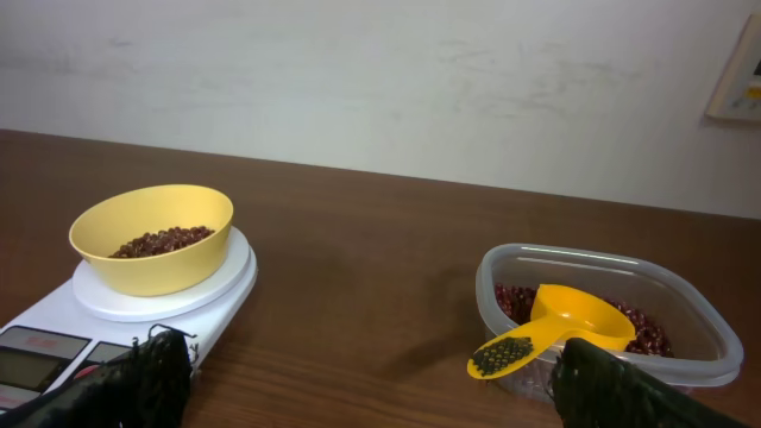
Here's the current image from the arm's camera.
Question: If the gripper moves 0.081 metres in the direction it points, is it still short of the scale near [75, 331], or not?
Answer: yes

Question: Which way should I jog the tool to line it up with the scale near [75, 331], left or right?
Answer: left

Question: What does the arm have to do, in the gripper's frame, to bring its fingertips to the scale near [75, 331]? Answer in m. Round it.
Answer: 0.23 left, 0.13 down, 0.15 forward

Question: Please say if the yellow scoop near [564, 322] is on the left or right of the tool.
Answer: right

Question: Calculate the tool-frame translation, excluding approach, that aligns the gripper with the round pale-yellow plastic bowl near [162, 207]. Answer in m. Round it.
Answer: 0.21 left, 0.08 down

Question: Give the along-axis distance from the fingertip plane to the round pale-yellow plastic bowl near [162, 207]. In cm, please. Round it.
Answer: 26

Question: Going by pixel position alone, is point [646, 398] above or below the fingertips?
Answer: below

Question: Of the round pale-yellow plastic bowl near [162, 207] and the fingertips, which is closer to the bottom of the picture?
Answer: the fingertips

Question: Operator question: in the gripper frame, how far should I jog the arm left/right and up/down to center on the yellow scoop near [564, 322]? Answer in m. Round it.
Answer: 0.12 right, 0.10 down

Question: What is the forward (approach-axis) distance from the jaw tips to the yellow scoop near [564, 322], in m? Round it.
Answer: 0.13

